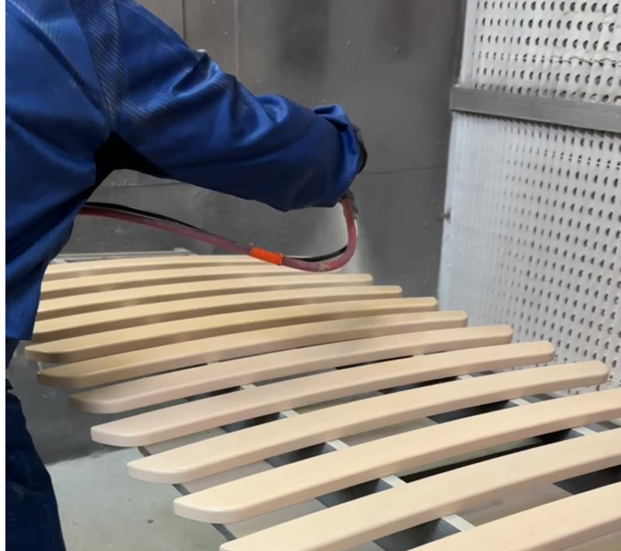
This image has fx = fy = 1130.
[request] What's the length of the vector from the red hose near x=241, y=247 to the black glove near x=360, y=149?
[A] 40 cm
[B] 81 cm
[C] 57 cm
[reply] A
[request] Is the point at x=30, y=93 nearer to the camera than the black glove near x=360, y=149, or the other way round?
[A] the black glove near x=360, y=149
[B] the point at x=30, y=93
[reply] B
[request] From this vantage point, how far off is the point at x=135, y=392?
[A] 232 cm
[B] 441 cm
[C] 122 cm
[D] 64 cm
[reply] A
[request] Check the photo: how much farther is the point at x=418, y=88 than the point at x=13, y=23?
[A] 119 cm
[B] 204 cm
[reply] B
